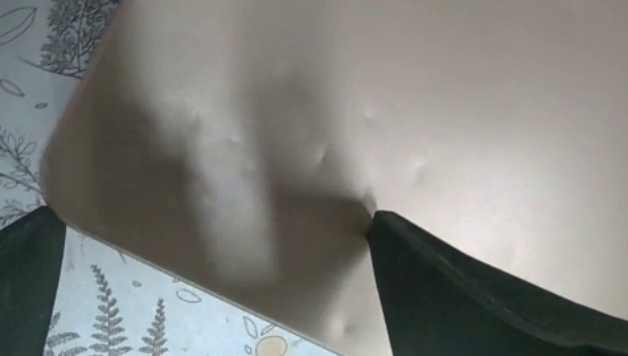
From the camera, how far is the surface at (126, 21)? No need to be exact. 12 centimeters
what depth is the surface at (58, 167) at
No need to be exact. 13 centimeters
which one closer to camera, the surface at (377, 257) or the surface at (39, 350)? the surface at (39, 350)
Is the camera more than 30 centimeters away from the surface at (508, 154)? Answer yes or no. no
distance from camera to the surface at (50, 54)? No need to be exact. 18 centimeters
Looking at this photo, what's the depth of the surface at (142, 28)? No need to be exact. 13 centimeters
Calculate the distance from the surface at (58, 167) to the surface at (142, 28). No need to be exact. 4 centimeters
